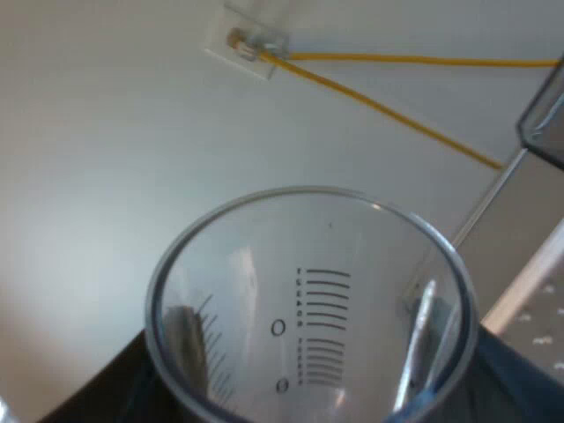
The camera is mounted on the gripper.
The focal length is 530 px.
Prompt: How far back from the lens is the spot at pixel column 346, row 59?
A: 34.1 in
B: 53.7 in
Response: A

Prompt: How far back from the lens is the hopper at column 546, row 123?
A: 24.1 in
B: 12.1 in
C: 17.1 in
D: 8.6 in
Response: D

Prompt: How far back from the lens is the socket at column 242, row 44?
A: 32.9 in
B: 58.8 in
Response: A

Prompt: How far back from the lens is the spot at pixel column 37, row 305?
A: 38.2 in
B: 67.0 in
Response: A

